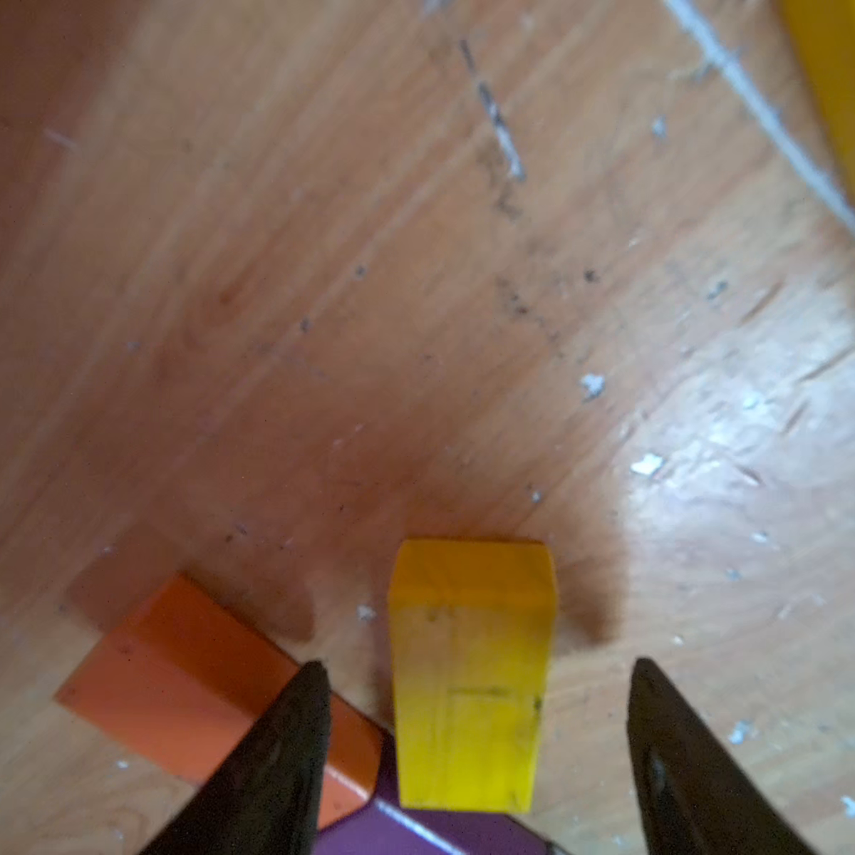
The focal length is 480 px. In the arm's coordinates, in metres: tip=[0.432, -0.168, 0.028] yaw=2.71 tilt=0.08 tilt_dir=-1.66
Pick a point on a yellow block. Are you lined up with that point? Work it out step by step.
Yellow block: pixel (472, 595)
Going straight down, the gripper lands at: (478, 683)
Offset right in the picture ~ 0.000 m
Offset up in the picture ~ 0.026 m
Picture right, in the arm's axes = (cos(yaw), sin(yaw)) = (cos(2.71), sin(2.71)) = (-0.908, 0.418)
Picture up, in the arm's axes = (-sin(yaw), cos(yaw)) = (-0.418, -0.908)
Move = offset right * picture right + offset up * picture up = 0.000 * (-0.908, 0.418) + 0.026 * (-0.418, -0.908) = (-0.011, -0.024) m
New position = tip + move = (0.432, -0.168) + (-0.011, -0.024) = (0.421, -0.192) m
Distance to move = sqrt((-0.011)**2 + (-0.024)**2) = 0.026 m
Lined up (within 0.02 m)? 0.026 >= 0.02, so no
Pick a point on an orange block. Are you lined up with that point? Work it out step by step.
Orange block: pixel (182, 678)
Going straight down, the gripper lands at: (478, 683)
Offset right in the picture ~ -0.055 m
Offset up in the picture ~ 0.005 m
Picture right, in the arm's axes = (cos(yaw), sin(yaw)) = (cos(2.71), sin(2.71)) = (-0.908, 0.418)
Picture up, in the arm's axes = (-sin(yaw), cos(yaw)) = (-0.418, -0.908)
Move = offset right * picture right + offset up * picture up = -0.055 * (-0.908, 0.418) + 0.005 * (-0.418, -0.908) = (0.048, -0.028) m
New position = tip + move = (0.432, -0.168) + (0.048, -0.028) = (0.480, -0.196) m
Distance to move = sqrt(0.048**2 + (-0.028)**2) = 0.056 m
Lined up (within 0.02 m)? 0.056 >= 0.02, so no
